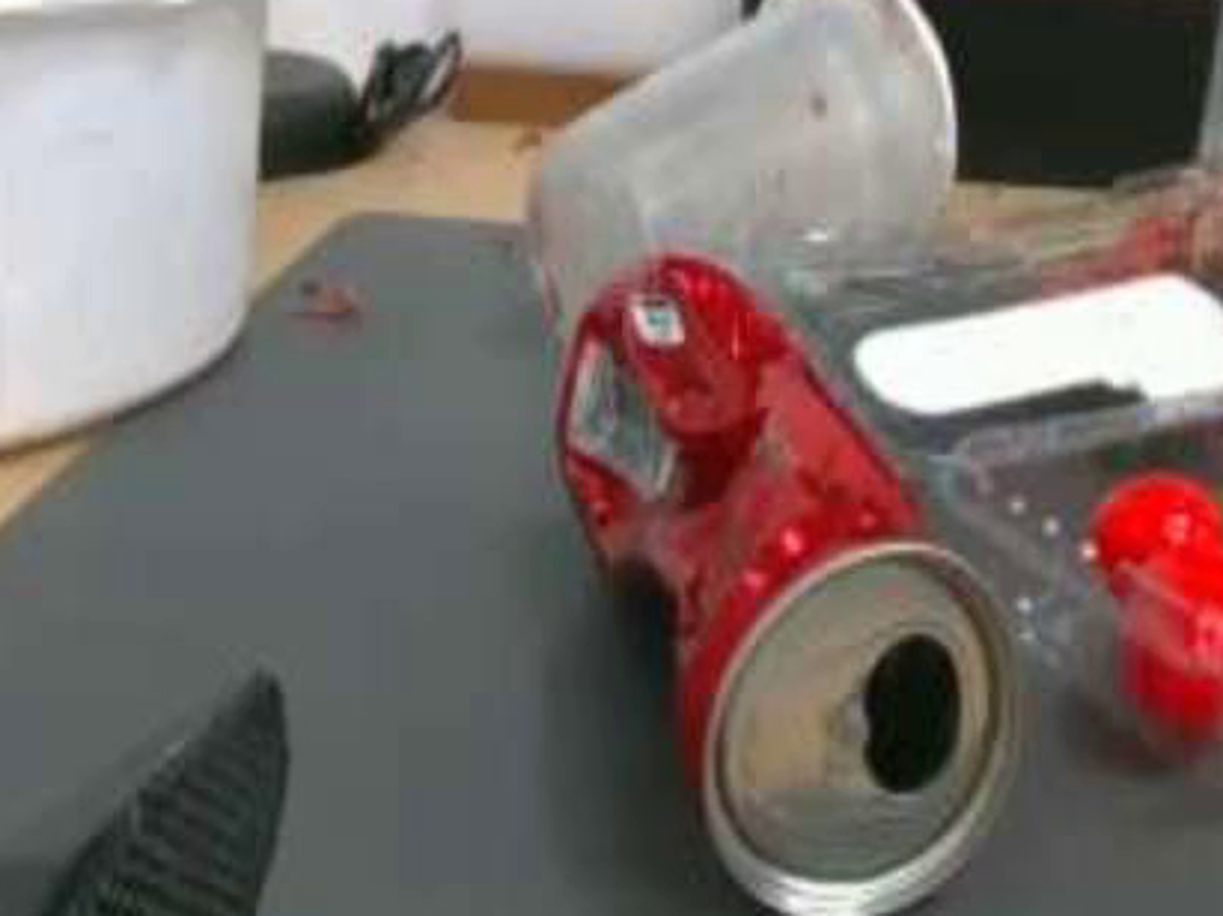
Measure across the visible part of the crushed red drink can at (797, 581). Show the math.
Physical size ≈ 13.2 cm
Endpoints: (664, 258), (927, 896)
Apparent size = √((927 - 664)² + (896 - 258)²) = 690 px
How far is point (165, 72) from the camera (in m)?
0.374
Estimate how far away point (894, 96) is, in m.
0.494
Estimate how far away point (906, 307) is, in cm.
41.5
